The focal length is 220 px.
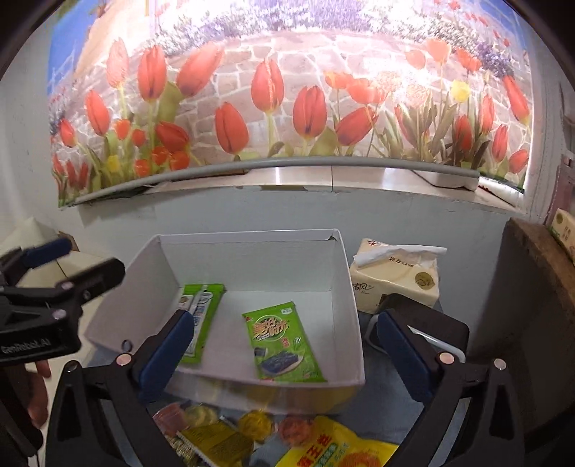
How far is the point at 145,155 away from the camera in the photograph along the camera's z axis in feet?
1.275

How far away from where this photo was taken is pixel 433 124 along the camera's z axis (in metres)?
0.298

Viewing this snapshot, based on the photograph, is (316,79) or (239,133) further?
(239,133)

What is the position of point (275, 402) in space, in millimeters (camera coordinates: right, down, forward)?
(-8, 140, 166)

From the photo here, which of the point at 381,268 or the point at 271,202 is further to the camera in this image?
the point at 271,202

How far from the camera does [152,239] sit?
1.016 ft

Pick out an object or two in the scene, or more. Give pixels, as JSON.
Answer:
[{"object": "white box", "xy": [347, 288]}]

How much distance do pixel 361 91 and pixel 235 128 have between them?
23.4 centimetres

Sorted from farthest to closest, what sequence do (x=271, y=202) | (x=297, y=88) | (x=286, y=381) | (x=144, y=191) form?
(x=144, y=191)
(x=271, y=202)
(x=297, y=88)
(x=286, y=381)

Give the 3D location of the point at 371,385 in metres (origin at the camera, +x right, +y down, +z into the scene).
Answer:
(0.109, 0.170, 0.220)

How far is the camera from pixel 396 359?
8.1 cm

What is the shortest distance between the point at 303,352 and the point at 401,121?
1.349 feet

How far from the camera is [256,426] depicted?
173 millimetres

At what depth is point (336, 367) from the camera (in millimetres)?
241

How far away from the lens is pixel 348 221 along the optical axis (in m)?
0.432

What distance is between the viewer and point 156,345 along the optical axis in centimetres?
7.3

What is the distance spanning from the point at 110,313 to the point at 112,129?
0.437 metres

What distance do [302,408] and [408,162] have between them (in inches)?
16.90
